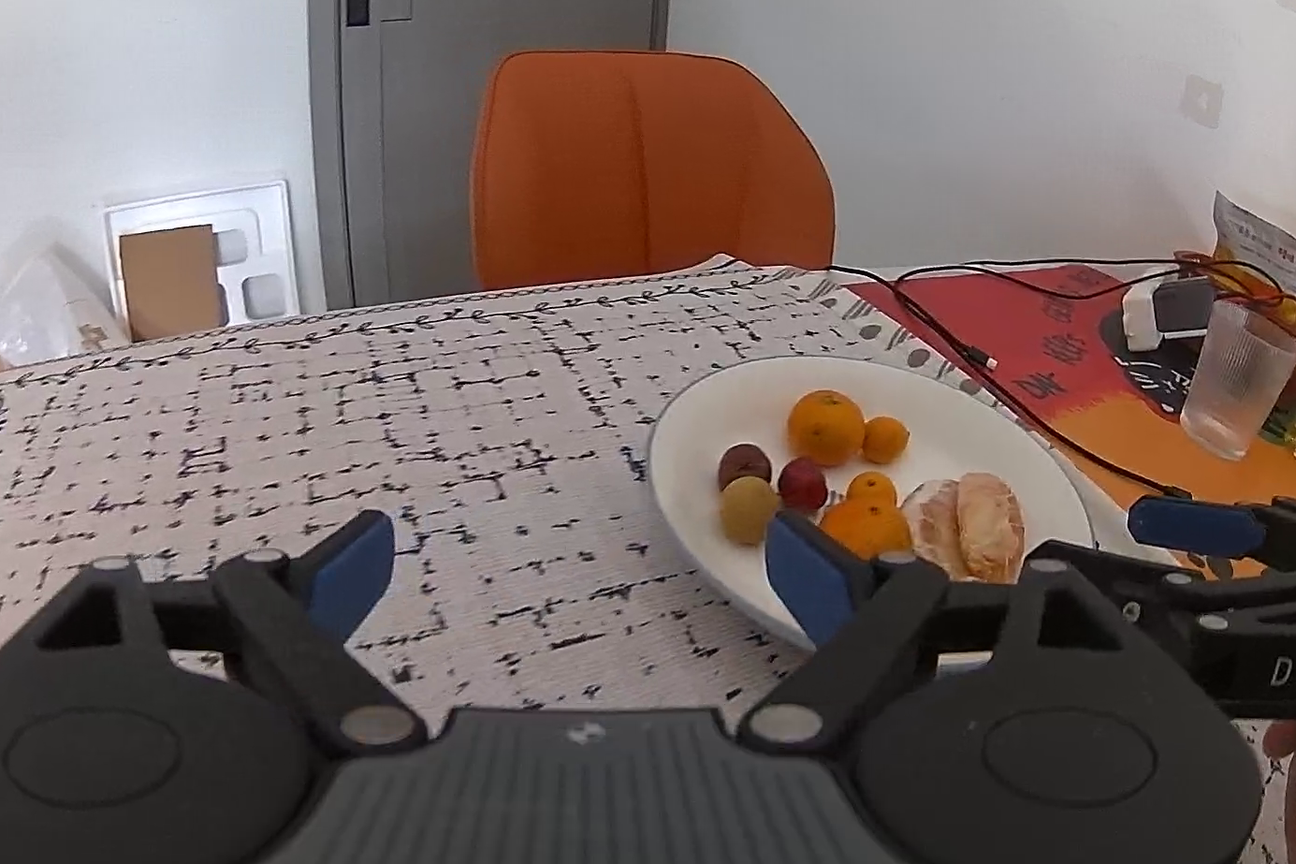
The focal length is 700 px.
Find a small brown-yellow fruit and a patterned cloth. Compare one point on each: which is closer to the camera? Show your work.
Small brown-yellow fruit: at (749, 501), depth ≈ 27.9 cm
Patterned cloth: at (494, 421), depth ≈ 35.9 cm
Comparison: 27.9 < 35.9
Answer: small brown-yellow fruit
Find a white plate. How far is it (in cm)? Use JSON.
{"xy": [738, 403], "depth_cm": 33.7}
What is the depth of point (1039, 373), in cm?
45.2
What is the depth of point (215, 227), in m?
1.449
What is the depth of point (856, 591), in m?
0.100
